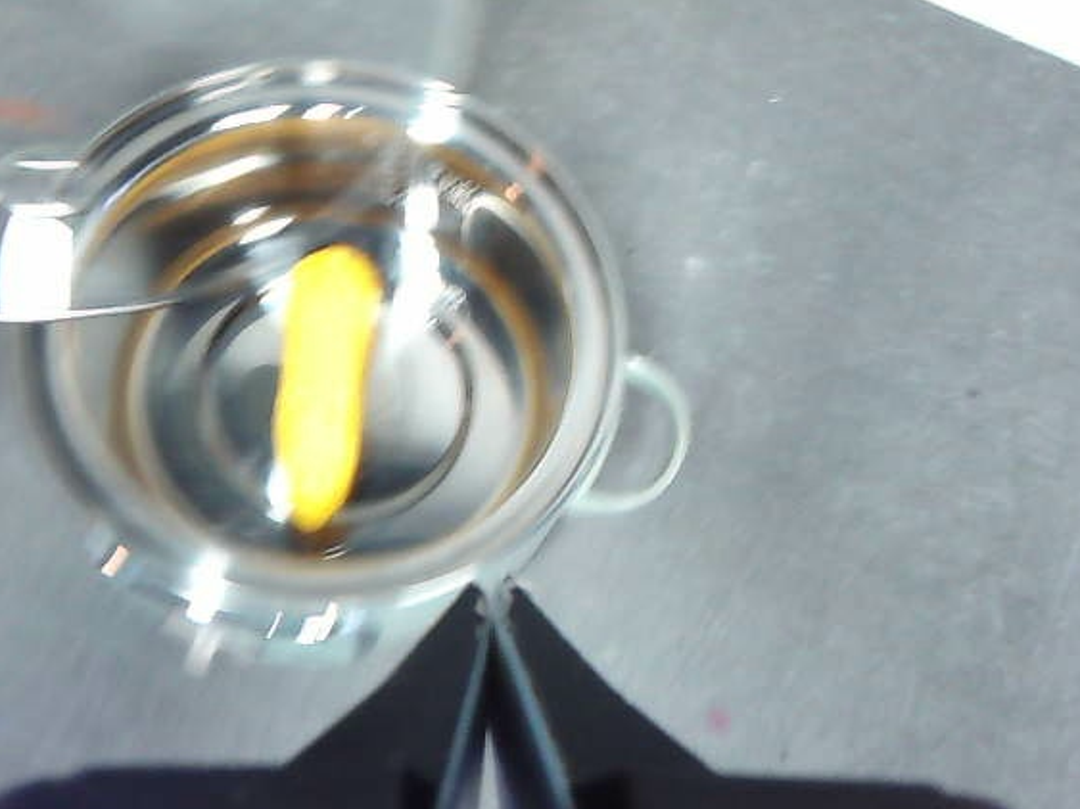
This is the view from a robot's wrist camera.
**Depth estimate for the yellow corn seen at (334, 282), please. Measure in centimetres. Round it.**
39 cm.

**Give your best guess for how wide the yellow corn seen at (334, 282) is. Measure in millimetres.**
37 mm.

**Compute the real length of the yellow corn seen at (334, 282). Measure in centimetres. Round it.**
13 cm.

